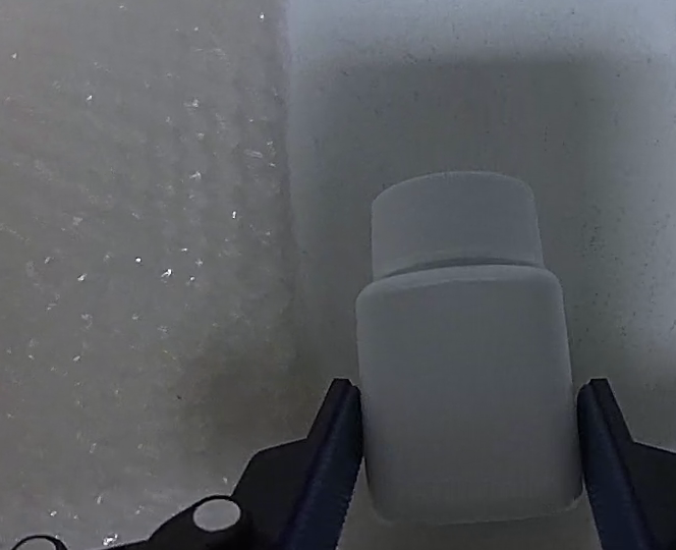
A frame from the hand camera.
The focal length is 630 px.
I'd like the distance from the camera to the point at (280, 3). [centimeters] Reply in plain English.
In camera coordinates, the point at (280, 3) has a depth of 18.2 centimeters.
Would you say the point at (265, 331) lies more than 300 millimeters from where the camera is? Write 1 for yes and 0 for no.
0
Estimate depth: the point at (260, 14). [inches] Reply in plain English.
In camera coordinates, the point at (260, 14) has a depth of 7.2 inches.
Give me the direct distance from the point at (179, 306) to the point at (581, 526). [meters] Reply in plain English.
A straight line from the point at (179, 306) to the point at (581, 526) would be 0.117 meters long.
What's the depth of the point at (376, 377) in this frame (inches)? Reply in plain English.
The range from the camera to the point at (376, 377) is 4.5 inches.
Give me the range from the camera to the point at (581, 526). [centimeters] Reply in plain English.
From where the picture was taken, the point at (581, 526) is about 13.3 centimeters away.
